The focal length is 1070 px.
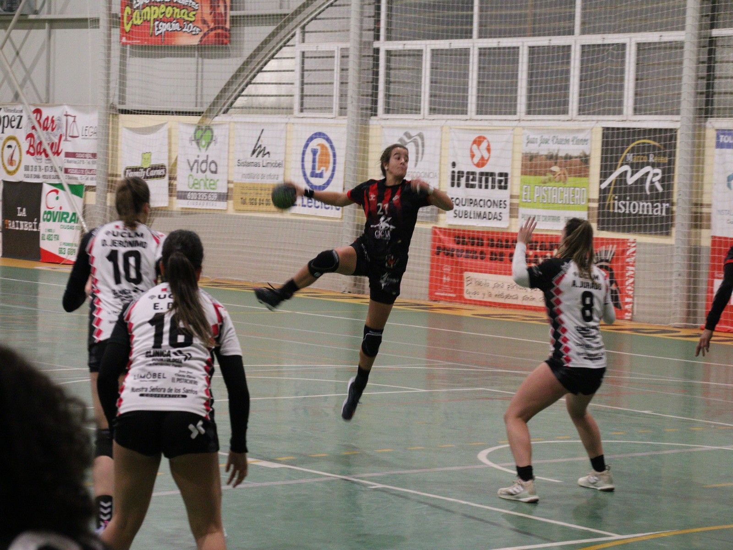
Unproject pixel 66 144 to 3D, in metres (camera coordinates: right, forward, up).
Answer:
(-7.73, 27.47, 3.36)

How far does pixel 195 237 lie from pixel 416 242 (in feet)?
60.2

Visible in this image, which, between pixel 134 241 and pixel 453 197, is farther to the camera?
pixel 453 197

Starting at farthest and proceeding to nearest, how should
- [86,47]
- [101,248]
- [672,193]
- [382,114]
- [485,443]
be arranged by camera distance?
[86,47] > [382,114] > [672,193] > [485,443] > [101,248]

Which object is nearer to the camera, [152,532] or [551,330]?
[152,532]

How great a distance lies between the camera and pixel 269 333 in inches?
637

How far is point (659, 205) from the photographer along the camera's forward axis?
19656 millimetres

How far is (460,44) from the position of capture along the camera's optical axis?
22.2 meters

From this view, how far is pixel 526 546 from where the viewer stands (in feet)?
19.7

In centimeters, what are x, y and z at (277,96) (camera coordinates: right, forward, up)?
(-207, 2492, 418)

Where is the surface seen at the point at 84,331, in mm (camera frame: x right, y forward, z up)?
(-4098, 15500, -822)

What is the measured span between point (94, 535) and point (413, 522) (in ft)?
15.4

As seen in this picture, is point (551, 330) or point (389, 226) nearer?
point (551, 330)

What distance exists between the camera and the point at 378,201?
969 cm

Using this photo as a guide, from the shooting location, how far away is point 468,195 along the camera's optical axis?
72.3ft

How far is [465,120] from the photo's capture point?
22266mm

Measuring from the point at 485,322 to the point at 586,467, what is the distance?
1088 cm

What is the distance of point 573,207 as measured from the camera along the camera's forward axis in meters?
20.7

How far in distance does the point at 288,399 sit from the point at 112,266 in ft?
16.2

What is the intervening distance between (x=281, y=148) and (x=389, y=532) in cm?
1880

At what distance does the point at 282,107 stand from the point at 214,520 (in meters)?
21.2

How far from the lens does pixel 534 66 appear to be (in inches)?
843

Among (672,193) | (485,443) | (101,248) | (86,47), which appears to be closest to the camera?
(101,248)
